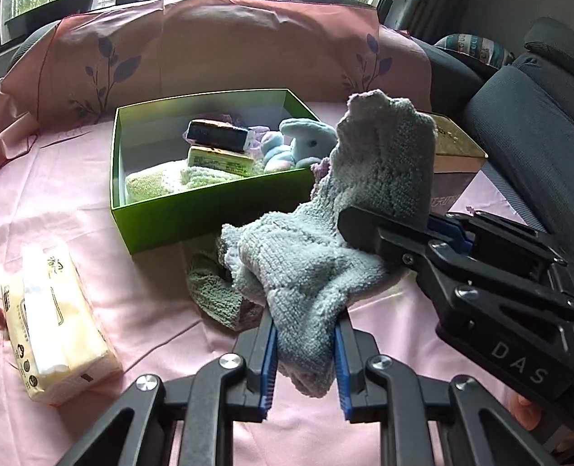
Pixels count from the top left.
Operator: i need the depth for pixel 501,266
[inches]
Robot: 4.1 inches.
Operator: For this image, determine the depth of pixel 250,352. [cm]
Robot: 8.4 centimetres.
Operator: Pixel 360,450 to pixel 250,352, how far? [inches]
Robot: 7.3 inches.
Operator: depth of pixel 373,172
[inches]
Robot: 4.6 inches.
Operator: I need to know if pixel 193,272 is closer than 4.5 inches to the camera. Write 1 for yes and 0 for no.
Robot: 0
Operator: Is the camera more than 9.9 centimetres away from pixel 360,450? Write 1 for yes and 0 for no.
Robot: 1
